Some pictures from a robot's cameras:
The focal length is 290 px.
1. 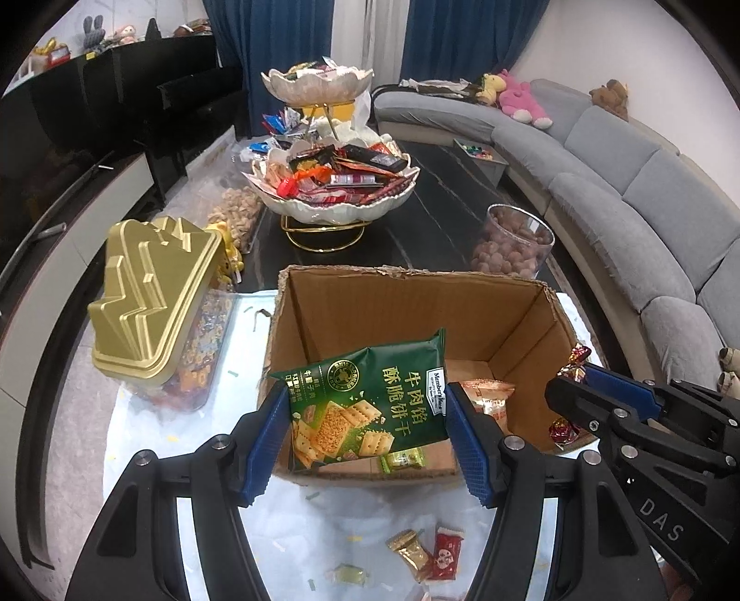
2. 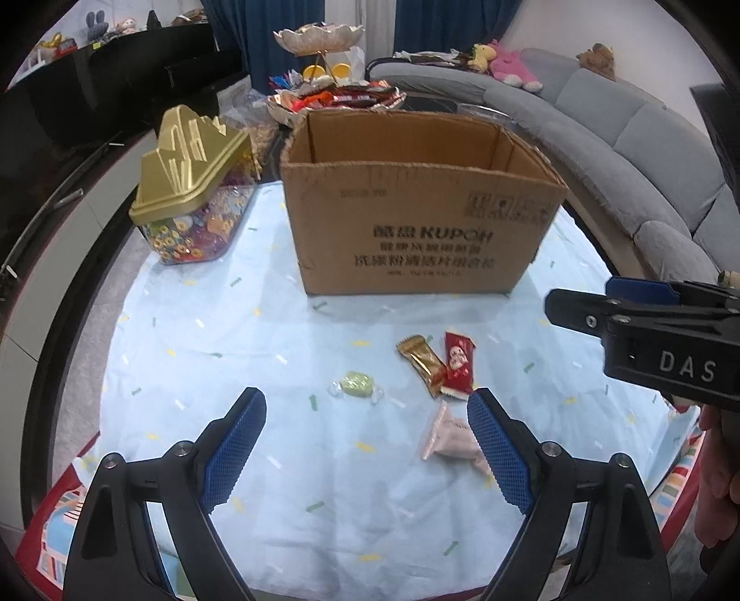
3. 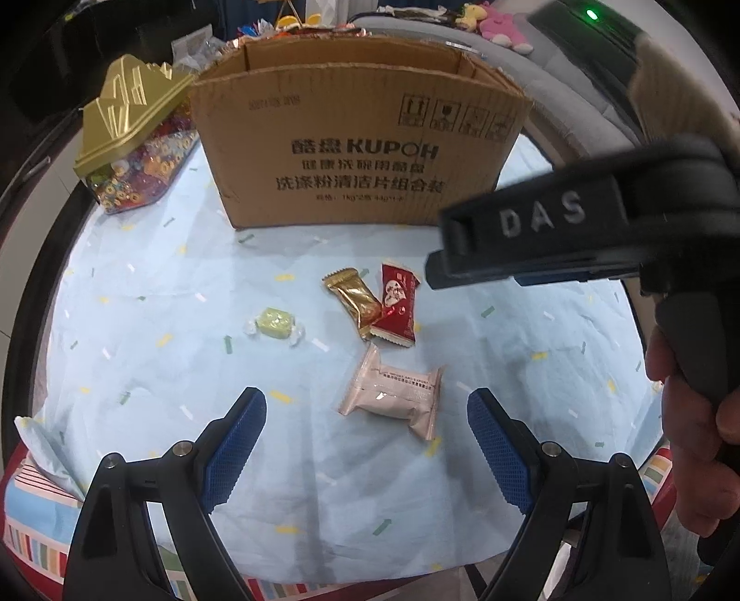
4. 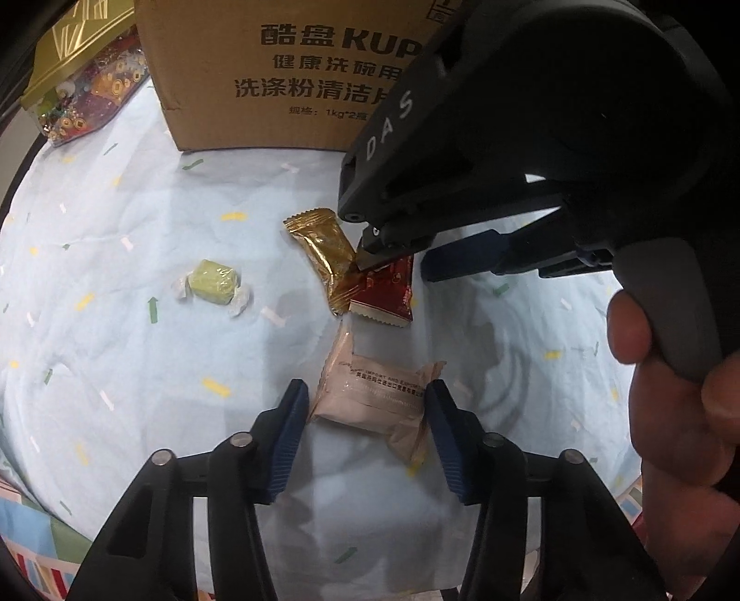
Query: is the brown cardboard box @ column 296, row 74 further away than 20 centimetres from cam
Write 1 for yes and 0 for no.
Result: 0
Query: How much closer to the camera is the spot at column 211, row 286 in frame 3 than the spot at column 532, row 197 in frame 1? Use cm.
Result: 96.8
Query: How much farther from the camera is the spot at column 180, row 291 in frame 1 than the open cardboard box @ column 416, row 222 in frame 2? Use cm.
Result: 3.3
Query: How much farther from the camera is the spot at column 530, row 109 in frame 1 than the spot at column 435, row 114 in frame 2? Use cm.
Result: 117.8
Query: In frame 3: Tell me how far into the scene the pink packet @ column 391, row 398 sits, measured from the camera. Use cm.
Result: 16.5
